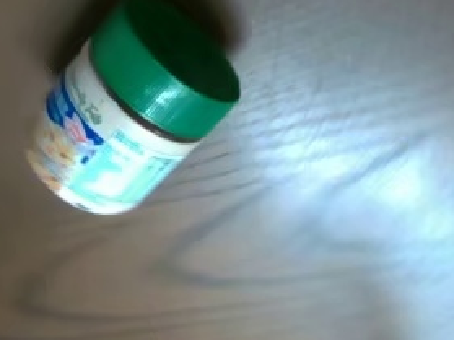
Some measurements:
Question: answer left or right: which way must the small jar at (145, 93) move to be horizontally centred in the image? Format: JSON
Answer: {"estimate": "right"}

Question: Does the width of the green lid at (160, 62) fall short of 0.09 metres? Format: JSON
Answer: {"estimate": true}

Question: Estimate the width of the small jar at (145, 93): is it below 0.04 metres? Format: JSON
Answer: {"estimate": false}

